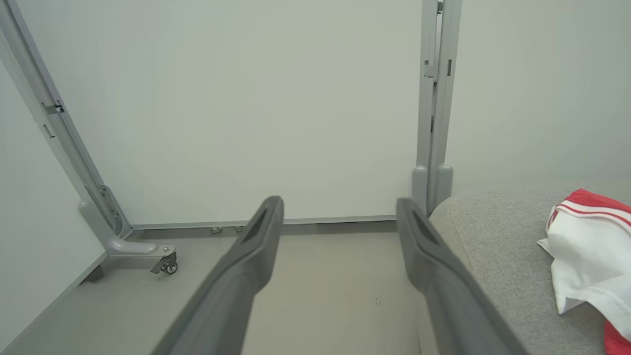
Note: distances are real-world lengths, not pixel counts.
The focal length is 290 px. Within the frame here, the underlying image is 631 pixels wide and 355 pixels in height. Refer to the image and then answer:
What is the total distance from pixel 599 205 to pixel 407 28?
1.666 feet

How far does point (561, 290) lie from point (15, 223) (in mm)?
975

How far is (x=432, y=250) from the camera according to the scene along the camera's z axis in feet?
0.267

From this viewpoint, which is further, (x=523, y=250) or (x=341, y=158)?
(x=341, y=158)

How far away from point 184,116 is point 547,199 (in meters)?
0.800

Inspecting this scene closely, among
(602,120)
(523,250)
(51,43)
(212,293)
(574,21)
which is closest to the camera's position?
(212,293)

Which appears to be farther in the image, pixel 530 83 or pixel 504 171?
pixel 504 171

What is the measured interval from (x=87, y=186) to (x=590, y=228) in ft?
3.545

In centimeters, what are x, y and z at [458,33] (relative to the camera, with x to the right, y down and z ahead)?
(31.1, -31.2, 60.0)

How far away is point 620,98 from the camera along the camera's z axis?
0.604 metres

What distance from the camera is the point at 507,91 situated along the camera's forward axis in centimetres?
63.6

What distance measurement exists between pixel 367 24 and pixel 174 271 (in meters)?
0.854

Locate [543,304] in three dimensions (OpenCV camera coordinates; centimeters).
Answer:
(21.1, 11.8, 24.6)

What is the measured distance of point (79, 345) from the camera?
689 mm

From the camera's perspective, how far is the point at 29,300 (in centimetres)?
64.8

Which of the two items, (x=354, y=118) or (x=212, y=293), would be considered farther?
(x=354, y=118)

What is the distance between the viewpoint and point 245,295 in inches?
2.98

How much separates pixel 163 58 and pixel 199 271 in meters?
0.587

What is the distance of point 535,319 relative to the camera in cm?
24.0

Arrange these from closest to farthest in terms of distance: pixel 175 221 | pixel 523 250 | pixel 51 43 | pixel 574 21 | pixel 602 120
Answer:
pixel 523 250, pixel 574 21, pixel 602 120, pixel 51 43, pixel 175 221

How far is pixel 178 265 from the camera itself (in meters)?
0.891

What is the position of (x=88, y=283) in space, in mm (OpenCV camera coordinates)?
(-696, 325, 879)

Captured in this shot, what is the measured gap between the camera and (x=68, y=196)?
2.491ft
